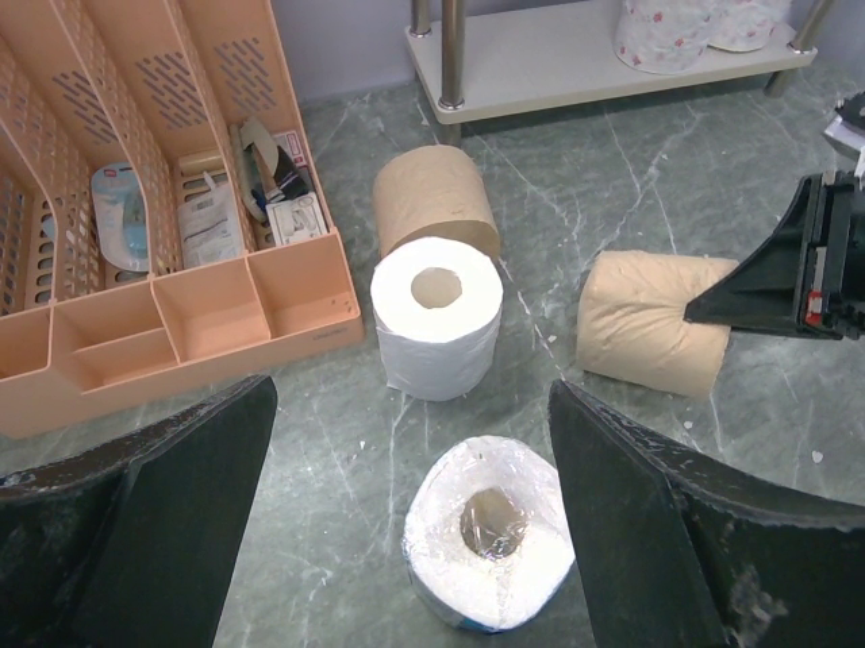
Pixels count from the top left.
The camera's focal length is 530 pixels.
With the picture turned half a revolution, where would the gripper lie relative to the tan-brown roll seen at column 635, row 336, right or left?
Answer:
right
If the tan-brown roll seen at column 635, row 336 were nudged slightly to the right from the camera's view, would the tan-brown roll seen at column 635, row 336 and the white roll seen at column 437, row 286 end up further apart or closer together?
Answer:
further apart
